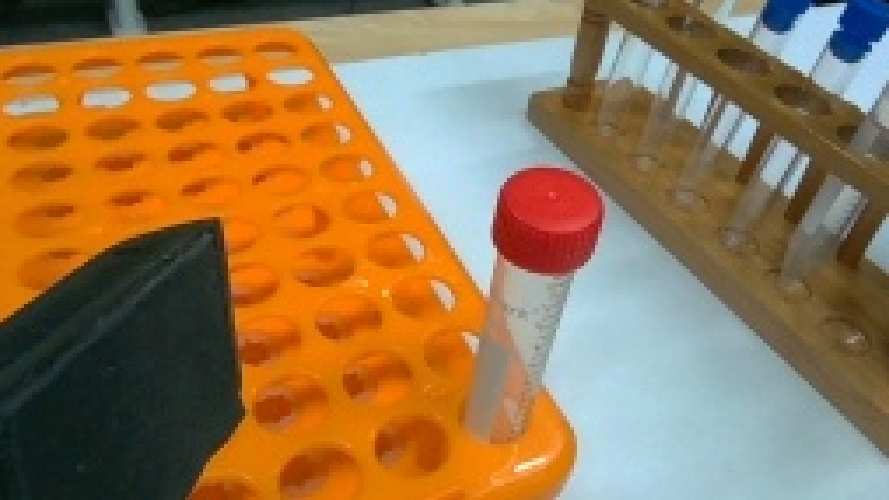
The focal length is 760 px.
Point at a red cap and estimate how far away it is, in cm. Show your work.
Location: (547, 215)
Edge pixels: (500, 211), (596, 230)
Span in the image = √((596 - 500)² + (230 - 211)²) = 98 px
True span ≈ 1.9 cm
Distance from the camera = focal length × true span / span in the image = 760 × 1.9 / 98 = 14.7 cm
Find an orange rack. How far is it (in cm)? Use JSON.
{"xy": [145, 134], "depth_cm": 26.0}
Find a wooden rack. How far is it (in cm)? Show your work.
Location: (883, 347)
Edge pixels: (692, 268), (845, 104)
Span in the image = √((845 - 692)² + (268 - 104)²) = 224 px
True span ≈ 8.9 cm
Distance from the camera = focal length × true span / span in the image = 760 × 8.9 / 224 = 30.2 cm
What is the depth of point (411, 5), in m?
1.968
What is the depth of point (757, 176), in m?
0.315
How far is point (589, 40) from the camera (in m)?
0.364
